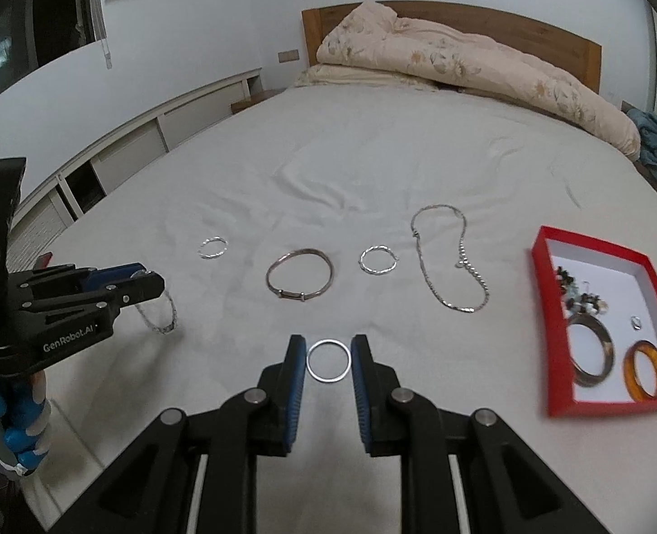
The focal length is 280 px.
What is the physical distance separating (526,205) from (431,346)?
0.951 feet

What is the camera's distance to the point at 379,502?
5.10 inches

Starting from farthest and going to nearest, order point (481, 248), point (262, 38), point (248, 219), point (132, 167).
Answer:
point (262, 38) → point (132, 167) → point (248, 219) → point (481, 248)

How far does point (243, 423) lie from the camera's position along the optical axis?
0.065 m

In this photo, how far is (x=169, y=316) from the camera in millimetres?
263

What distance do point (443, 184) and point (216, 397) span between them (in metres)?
0.401

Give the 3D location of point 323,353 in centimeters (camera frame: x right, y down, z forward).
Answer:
(-0.4, 7.0, 21.9)

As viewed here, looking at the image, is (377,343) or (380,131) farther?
(380,131)

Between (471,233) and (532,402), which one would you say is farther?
(471,233)

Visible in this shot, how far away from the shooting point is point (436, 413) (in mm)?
68

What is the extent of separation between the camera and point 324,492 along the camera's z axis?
139 mm

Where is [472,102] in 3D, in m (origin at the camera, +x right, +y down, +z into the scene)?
(0.545, -0.626, 0.817)

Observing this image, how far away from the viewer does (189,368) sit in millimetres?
217

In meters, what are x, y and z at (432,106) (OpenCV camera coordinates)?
(0.343, -0.531, 0.762)

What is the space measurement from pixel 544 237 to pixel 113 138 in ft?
5.208

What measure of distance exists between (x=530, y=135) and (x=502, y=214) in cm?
52.1

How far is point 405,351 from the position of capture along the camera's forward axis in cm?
21.0

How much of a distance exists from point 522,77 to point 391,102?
2.086 ft

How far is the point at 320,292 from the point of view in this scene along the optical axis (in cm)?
26.2

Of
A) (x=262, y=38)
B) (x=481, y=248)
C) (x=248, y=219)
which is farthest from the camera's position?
(x=262, y=38)

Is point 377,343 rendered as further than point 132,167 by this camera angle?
No

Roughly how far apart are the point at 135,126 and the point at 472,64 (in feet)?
5.291

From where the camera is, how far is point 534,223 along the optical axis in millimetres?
304
